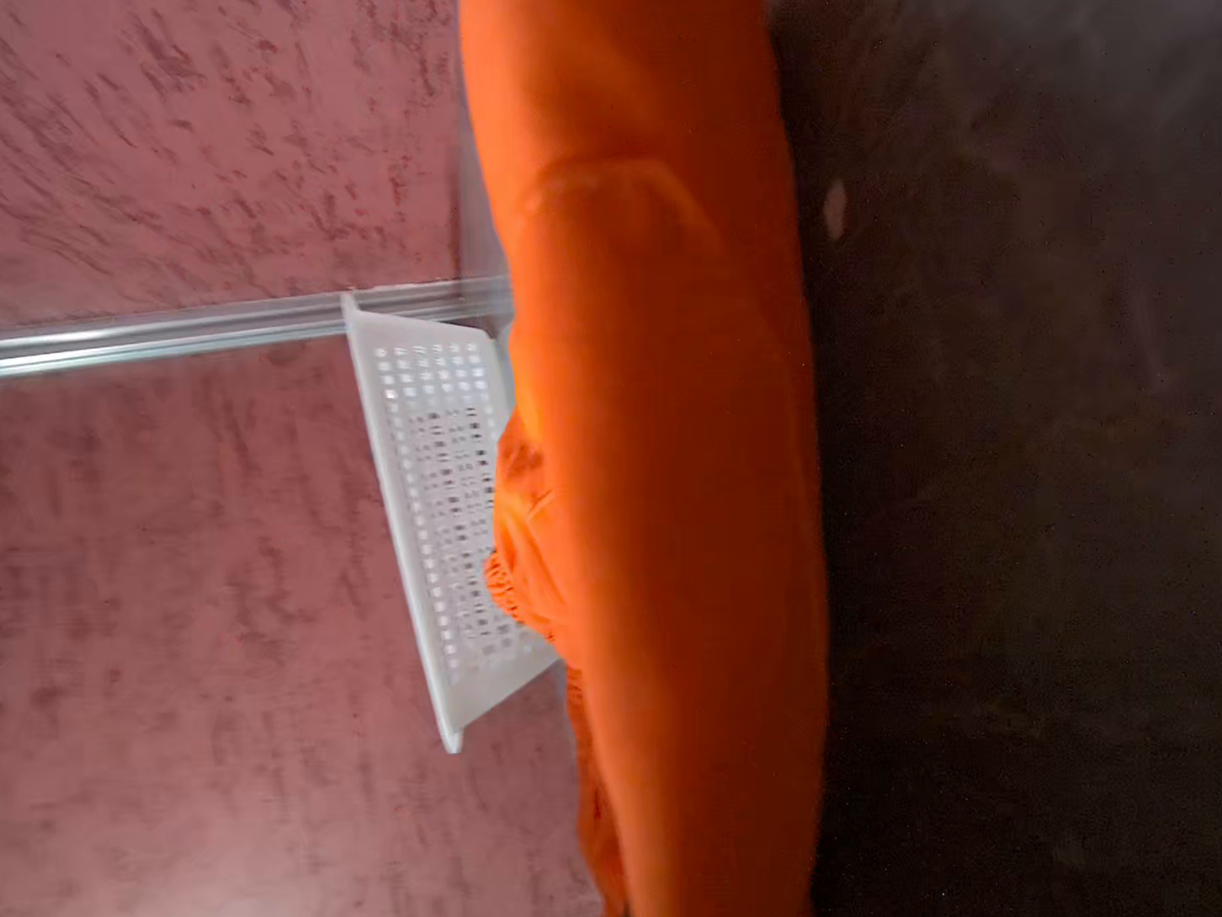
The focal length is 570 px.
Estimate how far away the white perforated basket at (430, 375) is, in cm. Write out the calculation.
Physical span ≈ 29.8 cm
Edge pixels: (418, 319), (499, 701)
Span in pixels = √((499 - 418)² + (701 - 319)²) = 390 px
Depth = focal length × physical span / span in pixels = 570 × 29.8 / 390 = 43.6 cm
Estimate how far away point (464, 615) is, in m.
0.447
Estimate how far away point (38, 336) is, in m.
0.576
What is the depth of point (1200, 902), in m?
0.060
